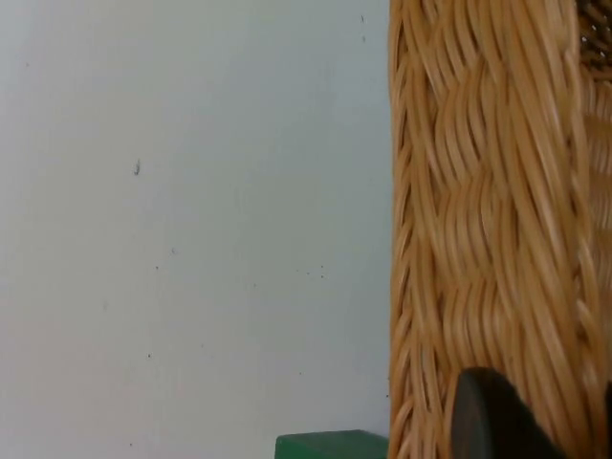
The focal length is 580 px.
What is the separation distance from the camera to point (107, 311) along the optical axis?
0.237m

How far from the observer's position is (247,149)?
0.281 meters

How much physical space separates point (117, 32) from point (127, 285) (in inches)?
4.21

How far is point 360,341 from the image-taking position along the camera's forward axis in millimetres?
308

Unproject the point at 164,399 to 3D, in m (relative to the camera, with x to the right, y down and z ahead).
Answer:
(-0.061, 0.067, 0.248)

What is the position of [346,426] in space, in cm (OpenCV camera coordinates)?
(1.9, 9.5, 29.8)

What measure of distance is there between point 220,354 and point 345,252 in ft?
0.284

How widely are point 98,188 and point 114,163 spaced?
0.041 ft

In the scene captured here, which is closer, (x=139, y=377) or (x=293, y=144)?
(x=139, y=377)

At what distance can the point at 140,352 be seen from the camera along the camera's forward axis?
243mm

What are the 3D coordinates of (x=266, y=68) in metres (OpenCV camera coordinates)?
(-0.021, -0.085, 0.291)

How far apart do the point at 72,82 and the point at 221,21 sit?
0.079 meters

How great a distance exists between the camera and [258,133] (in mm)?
286

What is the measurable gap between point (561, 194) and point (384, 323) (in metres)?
0.219

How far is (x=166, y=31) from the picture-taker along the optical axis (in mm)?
264

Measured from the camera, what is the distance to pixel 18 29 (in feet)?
0.749

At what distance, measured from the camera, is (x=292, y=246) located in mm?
290

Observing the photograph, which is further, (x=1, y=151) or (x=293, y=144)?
(x=293, y=144)

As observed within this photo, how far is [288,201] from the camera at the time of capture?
0.291 meters

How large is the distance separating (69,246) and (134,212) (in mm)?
29

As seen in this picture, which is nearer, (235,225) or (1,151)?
(1,151)
